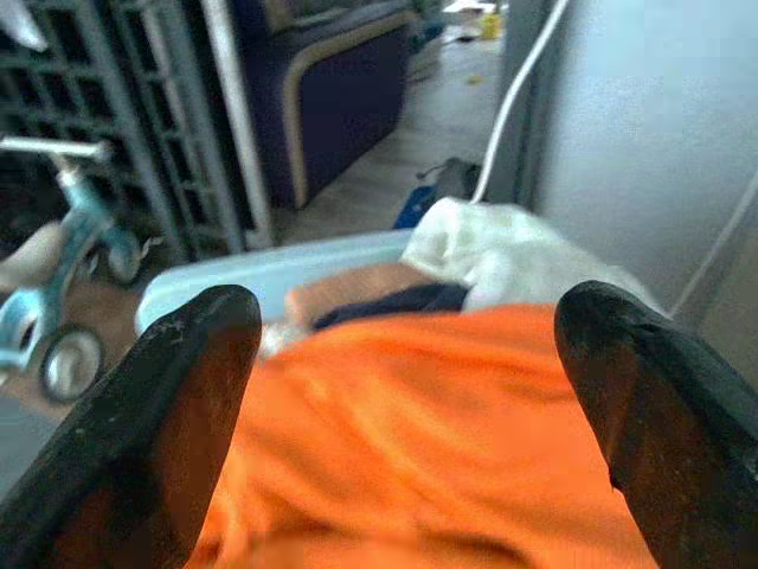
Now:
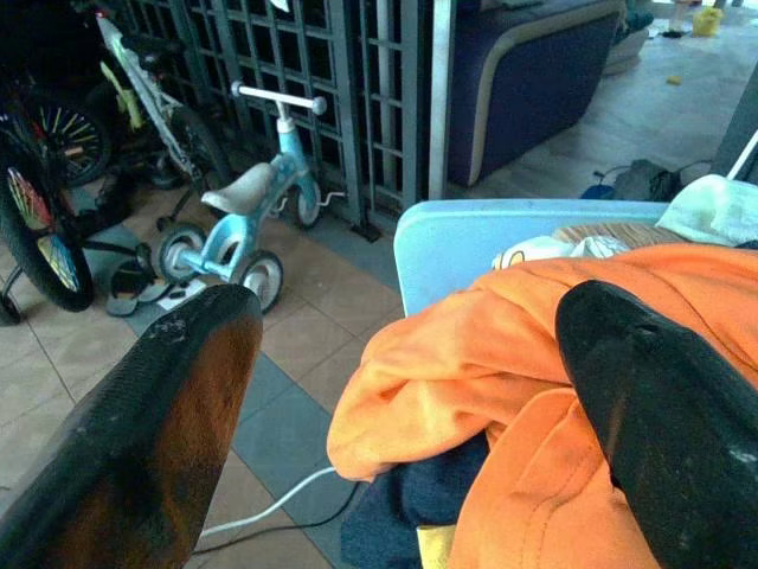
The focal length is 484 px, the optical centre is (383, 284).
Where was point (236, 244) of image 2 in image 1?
[34, 323]
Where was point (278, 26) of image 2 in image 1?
[38, 69]
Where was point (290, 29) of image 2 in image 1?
[53, 70]
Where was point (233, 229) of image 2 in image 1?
[28, 305]
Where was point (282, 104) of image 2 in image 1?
[60, 155]
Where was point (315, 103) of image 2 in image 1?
[98, 149]
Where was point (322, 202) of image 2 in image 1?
[140, 253]
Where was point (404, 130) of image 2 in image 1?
[209, 165]
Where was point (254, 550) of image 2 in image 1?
out of view
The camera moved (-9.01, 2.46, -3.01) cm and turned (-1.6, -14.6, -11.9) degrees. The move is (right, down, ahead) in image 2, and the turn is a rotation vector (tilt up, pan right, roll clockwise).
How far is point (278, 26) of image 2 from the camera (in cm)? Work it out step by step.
Match in image 1: (38, 69)
Lens distortion: small
Corrected for the turn = (38, 69) rotated by (1.6, 14.6, 11.9) degrees = (239, 32)
Disparity in x = 239 - 278 = -39 px
Pixels from centre = 239 - 383 = -144 px
Depth = (focal length · move right - pixels from centre · move ahead) / disparity = (484 · (-9.01) - (-144) · (-3.01)) / (-39) = (-4360.84 - 433.44) / (-39) = -4794.28 / (-39) = 122.9 cm
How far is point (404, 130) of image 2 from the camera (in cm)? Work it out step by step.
Match in image 1: (209, 165)
Lens distortion: small
Corrected for the turn = (209, 165) rotated by (1.6, 14.6, 11.9) degrees = (365, 137)
Disparity in x = 365 - 404 = -39 px
Pixels from centre = 365 - 383 = -18 px
Depth = (focal length · move right - pixels from centre · move ahead) / disparity = (484 · (-9.01) - (-18) · (-3.01)) / (-39) = (-4360.84 - 54.18) / (-39) = -4415.02 / (-39) = 113.2 cm
